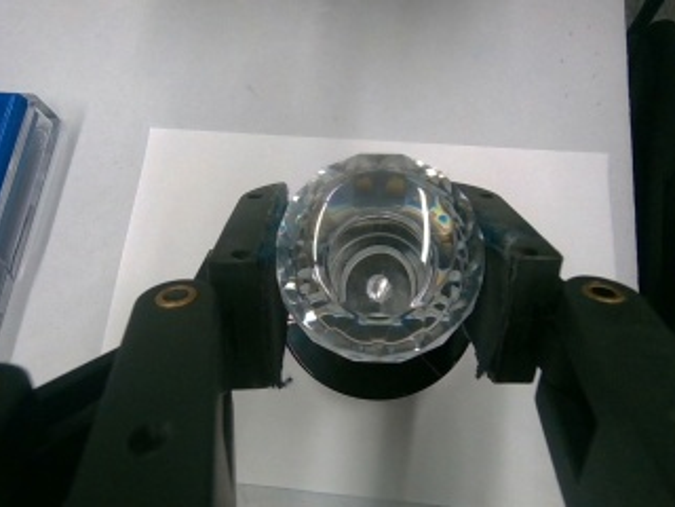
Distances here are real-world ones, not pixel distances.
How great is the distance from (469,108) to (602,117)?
0.139 feet

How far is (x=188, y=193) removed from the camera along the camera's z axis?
14.7 cm

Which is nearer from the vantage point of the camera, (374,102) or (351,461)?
(351,461)

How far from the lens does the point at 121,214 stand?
0.146 metres

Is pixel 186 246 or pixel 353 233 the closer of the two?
pixel 353 233

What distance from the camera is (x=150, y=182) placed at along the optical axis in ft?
0.487

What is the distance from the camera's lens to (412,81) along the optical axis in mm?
153

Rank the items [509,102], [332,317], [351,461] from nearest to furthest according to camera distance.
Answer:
[332,317]
[351,461]
[509,102]

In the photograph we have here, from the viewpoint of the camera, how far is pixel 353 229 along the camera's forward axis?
2.93 inches

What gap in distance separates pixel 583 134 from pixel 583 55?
0.097 ft

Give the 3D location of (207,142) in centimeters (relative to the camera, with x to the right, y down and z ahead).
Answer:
(-4.3, -3.6, 15.1)

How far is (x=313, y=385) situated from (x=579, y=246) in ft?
0.290

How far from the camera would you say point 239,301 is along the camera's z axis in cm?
6.8

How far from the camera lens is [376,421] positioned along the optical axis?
12.6cm

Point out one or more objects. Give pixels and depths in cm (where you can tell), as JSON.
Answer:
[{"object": "clear faceted crystal knob", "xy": [380, 248]}, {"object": "small white sheet", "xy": [214, 180], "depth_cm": 14.7}]

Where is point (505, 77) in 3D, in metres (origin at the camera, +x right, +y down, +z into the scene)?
(0.056, -0.059, 0.152)

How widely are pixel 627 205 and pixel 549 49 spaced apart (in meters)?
0.059

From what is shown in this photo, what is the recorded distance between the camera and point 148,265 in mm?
141
